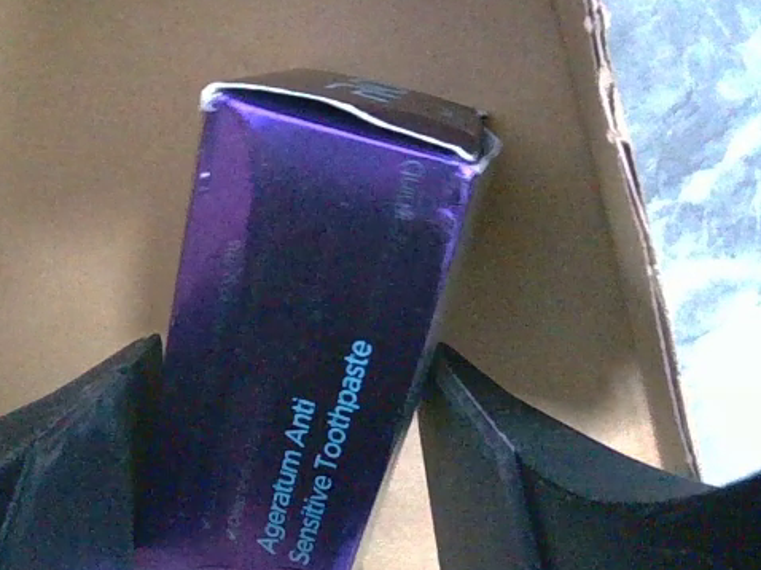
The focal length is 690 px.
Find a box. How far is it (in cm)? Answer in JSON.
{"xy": [346, 160], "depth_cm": 9.8}
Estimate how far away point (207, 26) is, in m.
0.146
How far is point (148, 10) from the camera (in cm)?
14.8
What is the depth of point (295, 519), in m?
0.117
